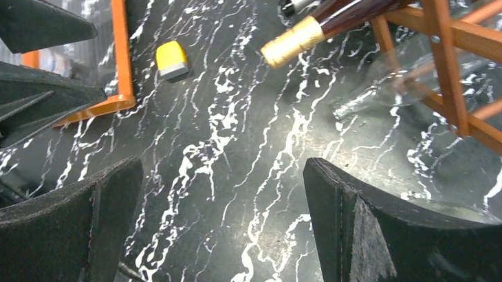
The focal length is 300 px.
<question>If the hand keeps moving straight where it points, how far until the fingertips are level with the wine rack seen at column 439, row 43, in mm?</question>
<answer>136 mm</answer>
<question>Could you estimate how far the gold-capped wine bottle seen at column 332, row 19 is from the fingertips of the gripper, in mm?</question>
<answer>218 mm</answer>
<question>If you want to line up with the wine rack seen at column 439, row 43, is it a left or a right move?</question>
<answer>right</answer>
